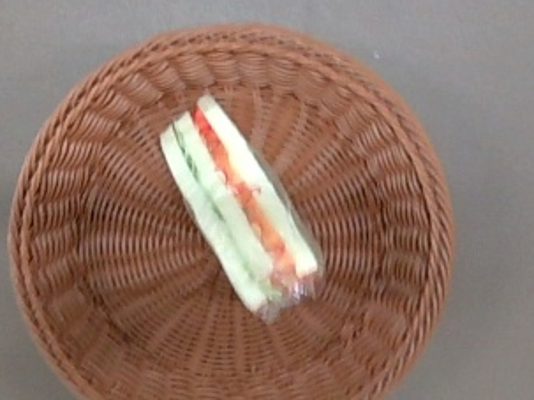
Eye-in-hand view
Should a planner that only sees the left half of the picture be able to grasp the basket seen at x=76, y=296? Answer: yes
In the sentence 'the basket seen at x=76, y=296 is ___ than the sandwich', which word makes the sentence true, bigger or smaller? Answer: bigger
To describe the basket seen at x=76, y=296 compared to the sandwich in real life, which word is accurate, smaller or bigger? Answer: bigger
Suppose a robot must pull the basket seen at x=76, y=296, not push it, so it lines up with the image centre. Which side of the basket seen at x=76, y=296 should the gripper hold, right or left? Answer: right
